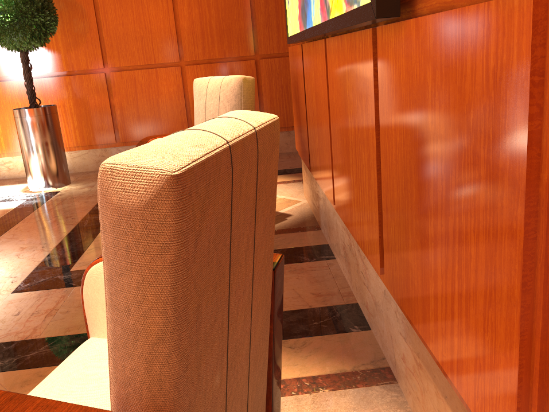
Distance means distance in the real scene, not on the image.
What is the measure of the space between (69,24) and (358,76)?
14.8ft

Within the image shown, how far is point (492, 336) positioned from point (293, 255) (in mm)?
1959

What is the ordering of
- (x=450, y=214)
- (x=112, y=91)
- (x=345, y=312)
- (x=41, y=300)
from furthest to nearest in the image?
(x=112, y=91) > (x=41, y=300) > (x=345, y=312) > (x=450, y=214)

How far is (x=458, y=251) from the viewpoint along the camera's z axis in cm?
98

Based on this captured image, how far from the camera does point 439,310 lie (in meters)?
1.12

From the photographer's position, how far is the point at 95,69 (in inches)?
210

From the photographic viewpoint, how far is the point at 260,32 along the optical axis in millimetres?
5325

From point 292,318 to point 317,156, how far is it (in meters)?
0.96

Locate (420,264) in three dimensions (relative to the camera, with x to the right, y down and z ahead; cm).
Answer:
(35, 14, 121)

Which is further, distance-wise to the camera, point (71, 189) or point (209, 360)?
point (71, 189)

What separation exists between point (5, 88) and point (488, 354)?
564 centimetres

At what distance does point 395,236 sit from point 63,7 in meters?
4.95

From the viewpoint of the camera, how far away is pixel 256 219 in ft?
3.29

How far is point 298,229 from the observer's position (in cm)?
321

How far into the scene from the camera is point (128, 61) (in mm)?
5313

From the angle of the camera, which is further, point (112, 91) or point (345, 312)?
point (112, 91)

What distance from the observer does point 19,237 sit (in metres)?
3.54

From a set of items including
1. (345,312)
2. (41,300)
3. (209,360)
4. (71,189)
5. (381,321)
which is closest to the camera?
(209,360)

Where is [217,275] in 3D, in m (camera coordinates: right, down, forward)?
(-0.09, 0.11, 0.81)

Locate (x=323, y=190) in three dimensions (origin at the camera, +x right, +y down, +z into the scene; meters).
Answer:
(0.27, -0.09, 2.80)

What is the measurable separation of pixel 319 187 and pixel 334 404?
5.34ft

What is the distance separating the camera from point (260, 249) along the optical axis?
1061 mm

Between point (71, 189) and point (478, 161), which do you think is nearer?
point (478, 161)
